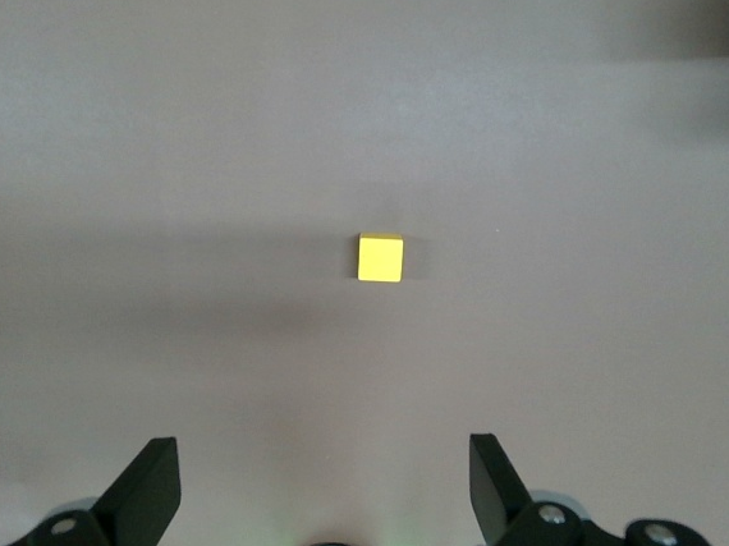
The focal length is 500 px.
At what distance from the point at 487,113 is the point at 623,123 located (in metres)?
0.158

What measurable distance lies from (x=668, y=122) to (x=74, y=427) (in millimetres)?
852

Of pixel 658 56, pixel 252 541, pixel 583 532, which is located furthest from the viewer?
pixel 252 541

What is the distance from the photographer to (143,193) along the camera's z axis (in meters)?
0.598

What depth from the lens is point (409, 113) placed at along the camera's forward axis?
1.878ft

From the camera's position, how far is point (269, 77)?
0.565m

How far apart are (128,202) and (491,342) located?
486 millimetres

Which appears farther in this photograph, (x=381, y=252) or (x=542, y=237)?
(x=542, y=237)

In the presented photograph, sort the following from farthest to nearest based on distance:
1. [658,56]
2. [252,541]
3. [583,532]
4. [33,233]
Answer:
1. [252,541]
2. [33,233]
3. [658,56]
4. [583,532]

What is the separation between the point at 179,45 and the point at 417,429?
56.0cm

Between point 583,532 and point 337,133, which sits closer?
point 583,532

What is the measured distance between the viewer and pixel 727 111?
0.566 metres

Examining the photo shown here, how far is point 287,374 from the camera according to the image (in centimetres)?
65.0

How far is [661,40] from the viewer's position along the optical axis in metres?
0.549

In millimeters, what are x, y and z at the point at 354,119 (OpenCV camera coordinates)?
(-11, -179, 575)

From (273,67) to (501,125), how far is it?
0.273m

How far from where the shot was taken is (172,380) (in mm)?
655

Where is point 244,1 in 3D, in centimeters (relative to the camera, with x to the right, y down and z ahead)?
(-13.5, -30.6, 54.7)

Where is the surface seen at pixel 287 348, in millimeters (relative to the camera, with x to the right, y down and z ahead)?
(-100, 98, 642)

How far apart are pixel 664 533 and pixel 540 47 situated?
567mm

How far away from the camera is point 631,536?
0.324ft

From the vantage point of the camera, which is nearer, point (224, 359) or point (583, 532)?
point (583, 532)

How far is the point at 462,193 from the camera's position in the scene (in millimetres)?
593
